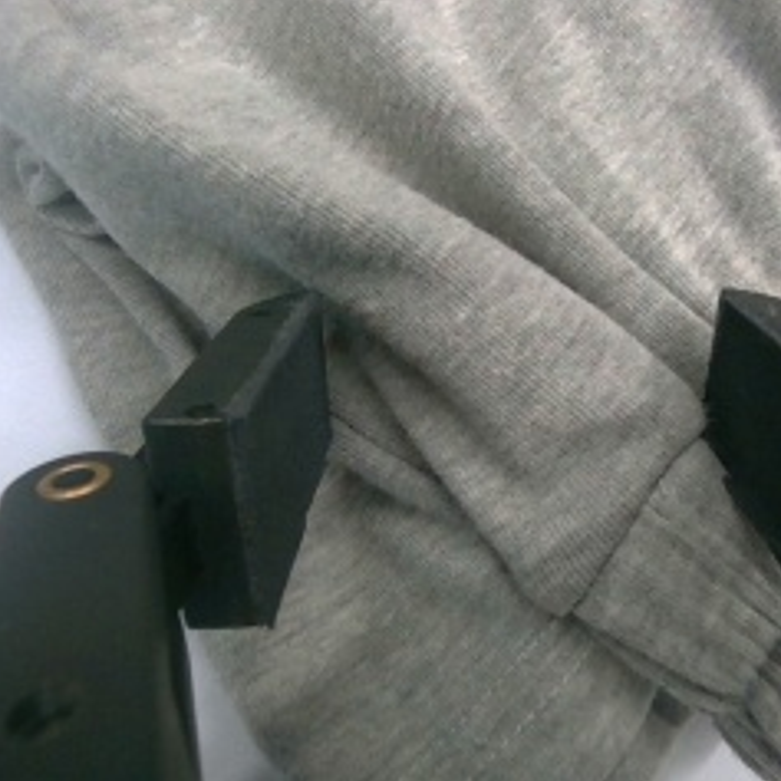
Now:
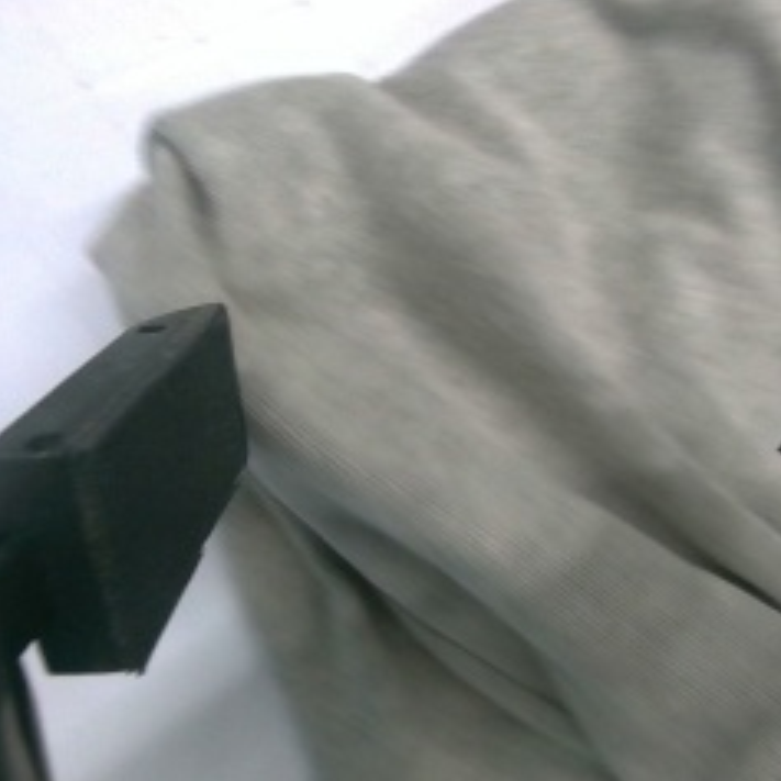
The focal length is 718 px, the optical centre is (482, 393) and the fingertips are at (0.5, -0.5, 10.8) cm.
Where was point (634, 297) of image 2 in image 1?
[509, 54]
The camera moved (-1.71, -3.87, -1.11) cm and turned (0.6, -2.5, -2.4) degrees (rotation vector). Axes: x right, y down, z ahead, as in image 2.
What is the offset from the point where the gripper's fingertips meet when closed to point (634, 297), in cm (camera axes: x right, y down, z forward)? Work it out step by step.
Same point in image 1: (509, 54)
Lens distortion: small
Without the rotation = (509, 54) rotated by (-0.6, 2.5, 2.4) degrees = (554, 64)
Parallax in y = 64 - 297 = -233 px
Pixels from centre = 64 - 393 = -329 px
Depth = (focal length * move down - pixels from centre * move ahead) / parallax = (718 * (-3.87) - (-329) * (-1.11)) / (-233) = (-2778.66 - 365.19) / (-233) = -3143.85 / (-233) = 13.5 cm
Right of the camera = (x - centre x) * depth / focal length = (634 - 482) * 13.5 / 718 = 2.9 cm
Down from the camera = (y - centre y) * depth / focal length = (297 - 393) * 13.5 / 718 = -1.8 cm
From the fingertips = (right, down, depth) - fingertips = (2.9, -1.8, 13.5) - (0.5, -0.5, 10.8) = (2.4, -1.3, 2.7) cm
Would closing now pinch that exact spot? no
